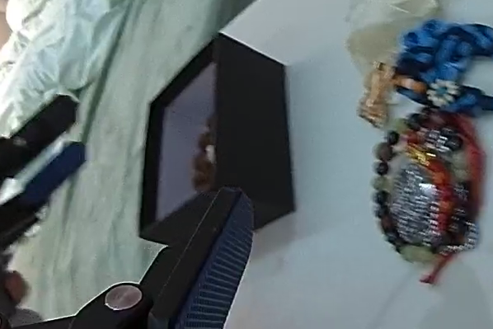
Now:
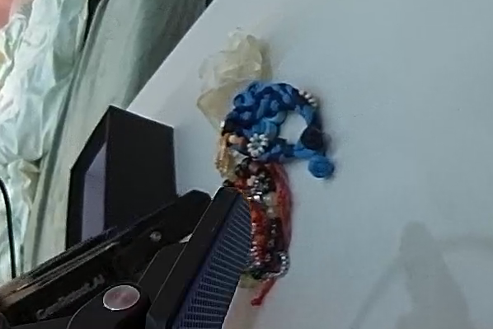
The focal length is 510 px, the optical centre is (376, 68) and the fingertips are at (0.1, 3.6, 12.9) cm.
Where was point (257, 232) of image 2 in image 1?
[439, 197]
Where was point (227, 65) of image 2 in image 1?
out of view
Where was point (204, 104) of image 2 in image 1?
[357, 39]
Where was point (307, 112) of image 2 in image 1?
out of view
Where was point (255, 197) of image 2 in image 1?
[435, 155]
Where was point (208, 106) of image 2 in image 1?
[361, 43]
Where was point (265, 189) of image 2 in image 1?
[453, 146]
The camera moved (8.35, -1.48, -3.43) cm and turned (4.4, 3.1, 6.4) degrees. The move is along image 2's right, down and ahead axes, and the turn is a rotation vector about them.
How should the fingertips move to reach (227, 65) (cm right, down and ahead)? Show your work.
Match in image 1: out of view, so can't triangulate
Depth ≈ 30.3 cm
Right of the camera ≈ -9.2 cm
Down from the camera ≈ -0.2 cm
Offset = (right, down, depth) - fingertips = (-9.2, -0.2, 30.3) - (0.1, 3.6, 12.9) = (-9.3, -3.8, 17.4) cm
Between the fingers? no
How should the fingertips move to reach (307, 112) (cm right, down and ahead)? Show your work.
Match in image 1: out of view, so can't triangulate
Depth ≈ 24.8 cm
Right of the camera = (x - centre x) * depth / focal length = (307 - 376) * 24.8 / 510 = -3.4 cm
Down from the camera = (y - centre y) * depth / focal length = (112 - 68) * 24.8 / 510 = 2.1 cm
Offset = (right, down, depth) - fingertips = (-3.4, 2.1, 24.8) - (0.1, 3.6, 12.9) = (-3.5, -1.5, 11.9) cm
Between the fingers? no
